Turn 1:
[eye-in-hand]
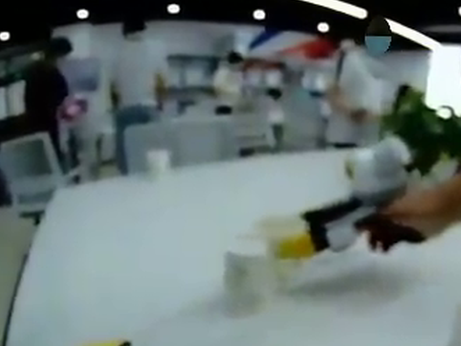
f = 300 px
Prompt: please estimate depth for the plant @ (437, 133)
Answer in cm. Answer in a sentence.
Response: The camera is separated from the plant @ (437, 133) by 65.2 centimetres.

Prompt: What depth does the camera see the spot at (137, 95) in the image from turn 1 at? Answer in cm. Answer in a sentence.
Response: Along the camera's viewing axis, the spot at (137, 95) in the image from turn 1 is 228.2 centimetres out.

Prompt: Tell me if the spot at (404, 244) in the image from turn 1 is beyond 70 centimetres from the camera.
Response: no

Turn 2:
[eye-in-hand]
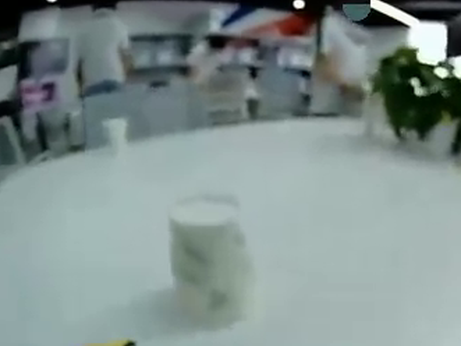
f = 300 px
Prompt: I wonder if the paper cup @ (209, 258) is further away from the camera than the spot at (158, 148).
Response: no

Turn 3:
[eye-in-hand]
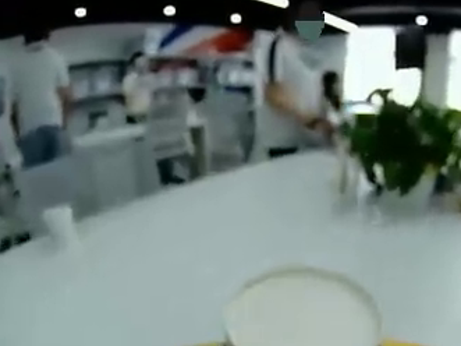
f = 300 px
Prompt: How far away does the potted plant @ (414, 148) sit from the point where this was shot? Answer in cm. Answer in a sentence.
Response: Measured from the camera, the potted plant @ (414, 148) is 57.8 centimetres away.

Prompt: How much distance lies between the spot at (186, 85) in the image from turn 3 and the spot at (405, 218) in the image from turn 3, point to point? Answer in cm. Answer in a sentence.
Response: From the spot at (186, 85) in the image from turn 3 to the spot at (405, 218) in the image from turn 3 it is 501.2 centimetres.

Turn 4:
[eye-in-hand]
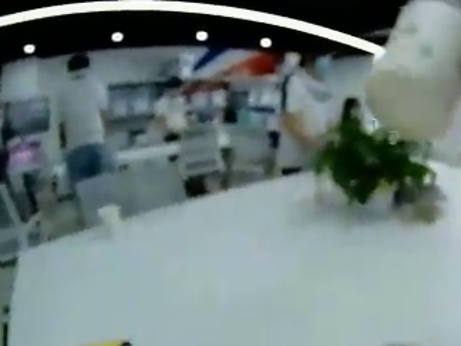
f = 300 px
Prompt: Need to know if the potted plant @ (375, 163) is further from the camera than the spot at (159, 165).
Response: no

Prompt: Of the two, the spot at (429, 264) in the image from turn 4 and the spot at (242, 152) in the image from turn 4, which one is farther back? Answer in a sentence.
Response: Of the two, the spot at (429, 264) in the image from turn 4 and the spot at (242, 152) in the image from turn 4, the farther is the spot at (242, 152) in the image from turn 4.

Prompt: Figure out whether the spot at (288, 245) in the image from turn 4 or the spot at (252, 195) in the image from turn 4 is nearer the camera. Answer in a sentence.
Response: Of the spot at (252, 195) in the image from turn 4 and the spot at (288, 245) in the image from turn 4, the shallower in depth is the spot at (288, 245) in the image from turn 4.

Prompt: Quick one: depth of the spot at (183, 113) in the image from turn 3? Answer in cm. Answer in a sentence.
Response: The spot at (183, 113) in the image from turn 3 is at a depth of 291.2 centimetres.

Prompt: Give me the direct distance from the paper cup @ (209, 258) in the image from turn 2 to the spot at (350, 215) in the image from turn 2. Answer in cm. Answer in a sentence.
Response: The paper cup @ (209, 258) in the image from turn 2 and the spot at (350, 215) in the image from turn 2 sit about 24.9 centimetres from each other.

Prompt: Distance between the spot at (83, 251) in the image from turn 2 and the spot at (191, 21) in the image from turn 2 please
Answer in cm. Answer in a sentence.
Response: The actual distance between the spot at (83, 251) in the image from turn 2 and the spot at (191, 21) in the image from turn 2 is close to 524.7 centimetres.

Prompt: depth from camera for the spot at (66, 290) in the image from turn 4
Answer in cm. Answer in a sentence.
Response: The range from the camera to the spot at (66, 290) in the image from turn 4 is 59.5 centimetres.

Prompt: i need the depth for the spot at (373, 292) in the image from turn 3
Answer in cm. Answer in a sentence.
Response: The camera is separated from the spot at (373, 292) in the image from turn 3 by 38.2 centimetres.

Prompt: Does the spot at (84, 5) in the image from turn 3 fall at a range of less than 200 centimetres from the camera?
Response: no

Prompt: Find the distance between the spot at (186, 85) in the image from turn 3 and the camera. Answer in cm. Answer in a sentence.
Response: Seen from the camera, the spot at (186, 85) in the image from turn 3 lies at a depth of 517.2 centimetres.

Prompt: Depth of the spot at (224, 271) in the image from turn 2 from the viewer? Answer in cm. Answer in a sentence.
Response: The camera sees the spot at (224, 271) in the image from turn 2 at a depth of 19.1 centimetres.

